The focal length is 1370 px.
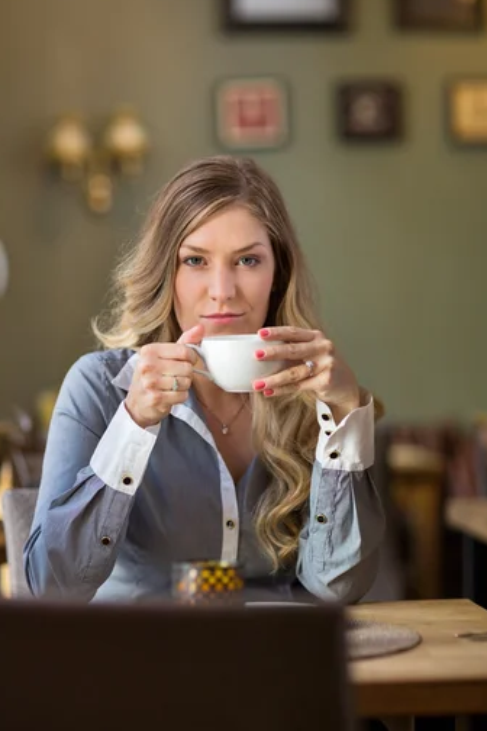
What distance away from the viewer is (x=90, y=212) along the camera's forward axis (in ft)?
22.8

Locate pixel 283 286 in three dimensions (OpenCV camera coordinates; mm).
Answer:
(65, -129, 2243)

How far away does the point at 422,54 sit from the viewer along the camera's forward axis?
7.21 metres

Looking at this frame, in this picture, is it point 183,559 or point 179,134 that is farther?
point 179,134

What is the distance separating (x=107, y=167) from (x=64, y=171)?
8.8 inches

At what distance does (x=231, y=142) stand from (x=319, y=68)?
602 millimetres

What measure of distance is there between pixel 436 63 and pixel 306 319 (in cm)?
530

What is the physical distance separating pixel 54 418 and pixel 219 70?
17.4 feet

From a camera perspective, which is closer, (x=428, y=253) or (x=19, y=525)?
(x=19, y=525)

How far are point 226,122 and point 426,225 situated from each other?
3.84ft

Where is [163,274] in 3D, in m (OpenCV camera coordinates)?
(-0.13, -0.14, 2.14)

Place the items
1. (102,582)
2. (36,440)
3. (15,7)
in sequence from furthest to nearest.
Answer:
(15,7) → (36,440) → (102,582)

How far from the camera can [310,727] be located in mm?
1002

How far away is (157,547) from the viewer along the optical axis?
6.63 feet

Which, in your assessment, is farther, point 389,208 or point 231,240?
point 389,208

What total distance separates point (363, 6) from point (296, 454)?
18.0 feet

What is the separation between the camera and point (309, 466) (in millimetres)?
2087

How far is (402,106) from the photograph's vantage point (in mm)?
7192

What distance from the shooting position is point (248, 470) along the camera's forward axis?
2088 mm

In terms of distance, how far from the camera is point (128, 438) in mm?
1819

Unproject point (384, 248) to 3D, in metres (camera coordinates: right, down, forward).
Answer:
(0.74, -0.61, 7.18)

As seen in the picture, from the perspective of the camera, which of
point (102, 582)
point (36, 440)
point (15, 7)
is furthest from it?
point (15, 7)

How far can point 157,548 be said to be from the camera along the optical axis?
202 centimetres
